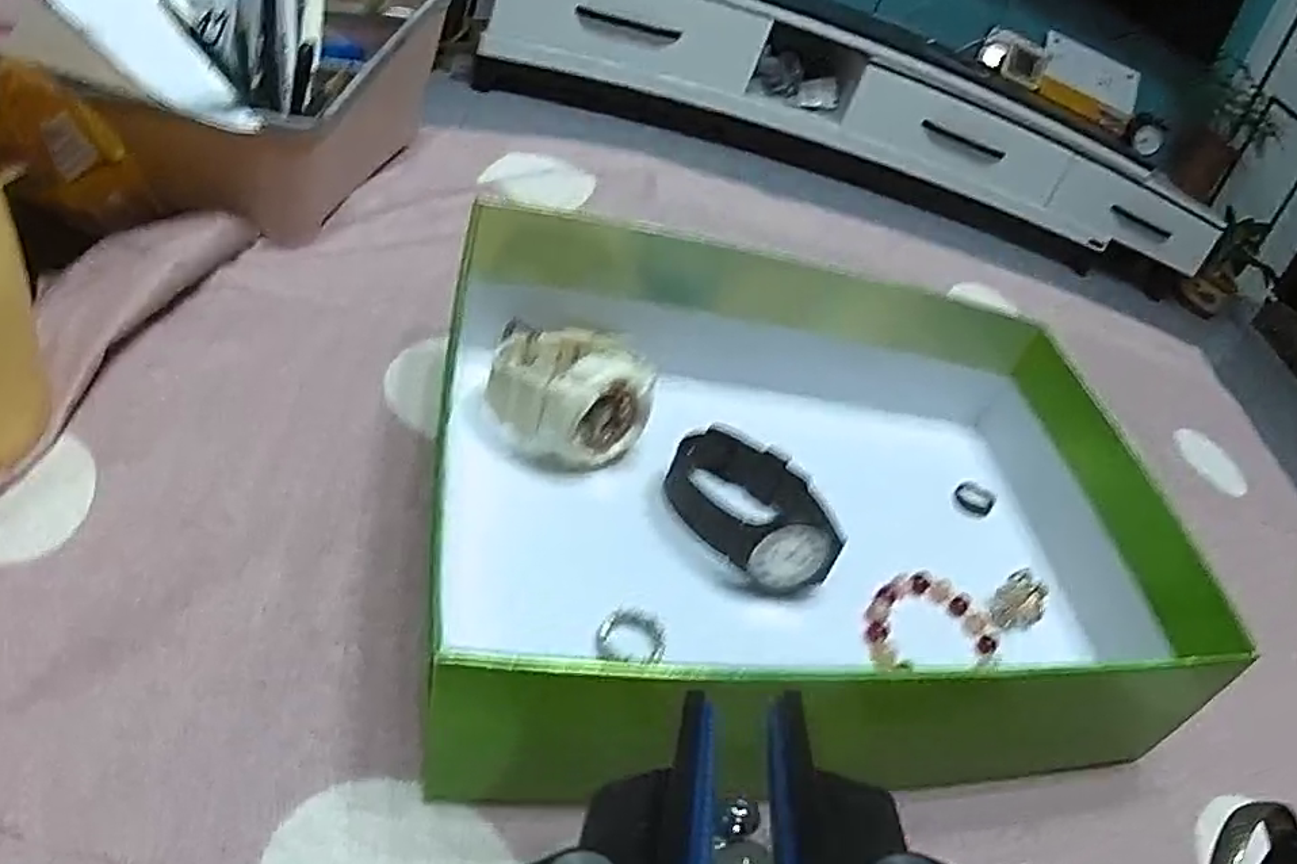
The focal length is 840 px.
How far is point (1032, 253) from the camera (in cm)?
208.6
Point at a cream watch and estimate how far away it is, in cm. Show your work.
Location: (573, 393)
Endpoints: (487, 380), (647, 414)
Span in pixels = √((647 − 487)² + (414 − 380)²) = 164 px
Real span ≈ 6.1 cm
Distance from the camera = focal length × real span / span in pixels = 840 × 6.1 / 164 = 31.2 cm
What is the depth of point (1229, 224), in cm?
220.9
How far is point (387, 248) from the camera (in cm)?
37.4
